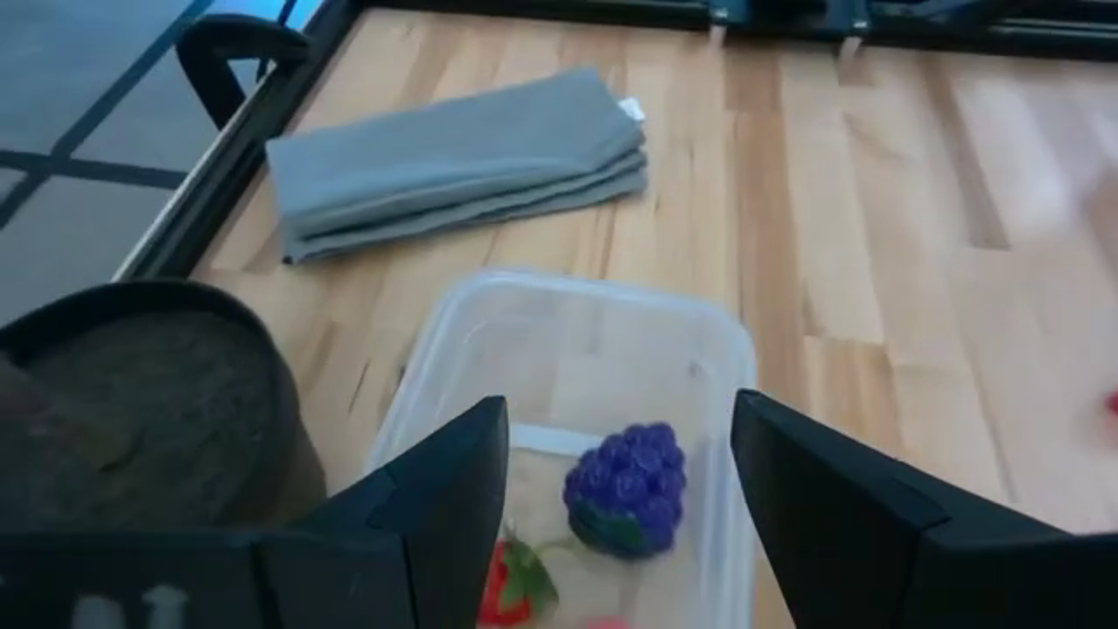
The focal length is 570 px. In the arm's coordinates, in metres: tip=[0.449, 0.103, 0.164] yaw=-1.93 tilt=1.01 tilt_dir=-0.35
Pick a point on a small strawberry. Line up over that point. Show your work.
Small strawberry: pixel (517, 596)
Where the gripper would land: (593, 599)
Gap right in the picture: about -0.029 m
Gap up in the picture: about -0.006 m
Picture right, in the arm's axes = (cos(yaw), sin(yaw)) = (cos(-1.93), sin(-1.93)) = (-0.352, -0.936)
Picture up, in the arm's axes = (-sin(yaw), cos(yaw)) = (0.936, -0.352)
Move = gap right * picture right + gap up * picture up = -0.029 * (-0.352, -0.936) + (-0.006) * (0.936, -0.352) = (0.005, 0.029) m
Target = tip + move = (0.449, 0.103) + (0.005, 0.029) = (0.454, 0.132) m
Distance to move = sqrt(0.005^2 + 0.029^2) = 0.029 m
Lined up before moving (within 0.02 m)? 0.029 >= 0.02, so no
